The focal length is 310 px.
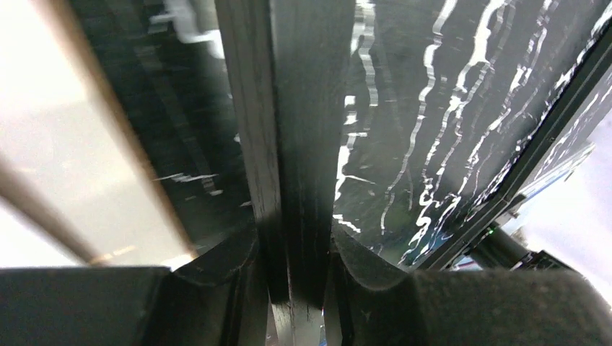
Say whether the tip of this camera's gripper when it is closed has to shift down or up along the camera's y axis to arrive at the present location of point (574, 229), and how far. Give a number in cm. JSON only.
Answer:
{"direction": "down", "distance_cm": 9.1}

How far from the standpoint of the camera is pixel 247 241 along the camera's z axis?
0.100m

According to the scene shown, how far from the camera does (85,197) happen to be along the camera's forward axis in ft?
0.303

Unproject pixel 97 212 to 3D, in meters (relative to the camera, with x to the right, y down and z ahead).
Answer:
(-0.064, 0.011, 0.098)

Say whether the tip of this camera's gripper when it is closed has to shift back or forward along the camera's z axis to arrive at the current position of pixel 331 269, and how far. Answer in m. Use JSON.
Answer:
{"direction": "back", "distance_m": 0.059}

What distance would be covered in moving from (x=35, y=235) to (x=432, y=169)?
22.4 centimetres

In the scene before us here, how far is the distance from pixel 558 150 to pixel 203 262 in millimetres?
511

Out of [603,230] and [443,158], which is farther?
[603,230]

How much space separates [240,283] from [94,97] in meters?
0.058

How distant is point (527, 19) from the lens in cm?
16.9

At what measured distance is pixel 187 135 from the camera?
101mm

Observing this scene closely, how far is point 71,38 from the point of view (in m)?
0.067

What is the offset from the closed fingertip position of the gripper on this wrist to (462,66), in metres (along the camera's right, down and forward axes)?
(0.088, -0.076, 0.014)

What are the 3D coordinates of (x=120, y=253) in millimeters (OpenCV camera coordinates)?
(-66, 28, 114)

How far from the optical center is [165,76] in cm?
8.6

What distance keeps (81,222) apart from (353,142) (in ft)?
0.376

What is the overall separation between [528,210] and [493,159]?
42.7cm

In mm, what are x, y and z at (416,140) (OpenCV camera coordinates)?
(70, -22, 187)

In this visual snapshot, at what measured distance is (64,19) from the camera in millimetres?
65

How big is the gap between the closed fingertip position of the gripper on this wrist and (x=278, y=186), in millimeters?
84

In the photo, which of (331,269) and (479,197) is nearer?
(331,269)

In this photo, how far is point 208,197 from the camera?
4.85 inches

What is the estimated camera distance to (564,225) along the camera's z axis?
24.93 inches

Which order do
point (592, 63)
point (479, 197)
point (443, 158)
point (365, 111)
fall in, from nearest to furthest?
point (365, 111) < point (443, 158) < point (592, 63) < point (479, 197)

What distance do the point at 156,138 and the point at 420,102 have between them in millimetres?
130

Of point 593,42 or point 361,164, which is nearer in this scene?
point 361,164

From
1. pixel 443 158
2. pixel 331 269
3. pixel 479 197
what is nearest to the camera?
pixel 331 269
